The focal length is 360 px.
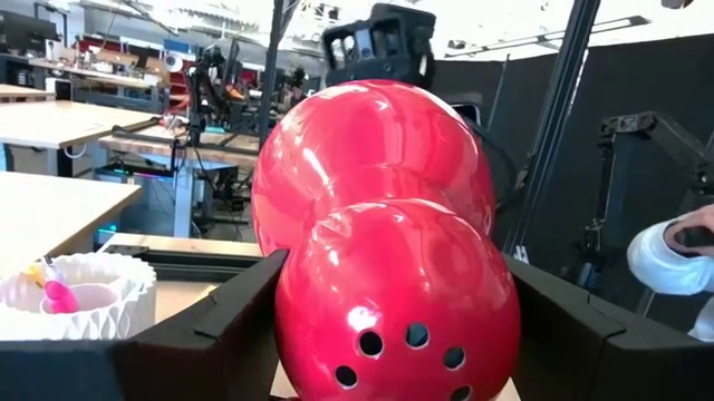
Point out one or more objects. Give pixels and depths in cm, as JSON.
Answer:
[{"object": "glossy red lamp shade", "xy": [379, 256], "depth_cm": 7.0}]

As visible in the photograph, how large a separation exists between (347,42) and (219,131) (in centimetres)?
211.5

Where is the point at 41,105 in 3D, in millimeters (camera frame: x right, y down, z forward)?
(-1973, -609, 2222)

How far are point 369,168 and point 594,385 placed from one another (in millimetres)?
70

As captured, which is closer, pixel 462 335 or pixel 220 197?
pixel 462 335

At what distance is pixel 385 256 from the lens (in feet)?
0.228

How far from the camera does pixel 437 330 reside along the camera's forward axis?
0.213 ft

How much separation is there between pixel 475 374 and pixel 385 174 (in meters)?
0.055

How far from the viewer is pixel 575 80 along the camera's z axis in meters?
0.628

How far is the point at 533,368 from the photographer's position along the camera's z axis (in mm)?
79

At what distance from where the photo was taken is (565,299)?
0.237 feet

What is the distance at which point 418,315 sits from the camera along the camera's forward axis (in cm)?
6.5

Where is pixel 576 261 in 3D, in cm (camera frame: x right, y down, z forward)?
(49.6, 13.3, 82.1)

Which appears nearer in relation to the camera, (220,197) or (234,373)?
(234,373)

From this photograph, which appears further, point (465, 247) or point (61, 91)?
point (61, 91)

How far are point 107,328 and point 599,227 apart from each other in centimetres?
86.6

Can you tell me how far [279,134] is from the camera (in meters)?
0.119

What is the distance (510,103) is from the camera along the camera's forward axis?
107.94 inches
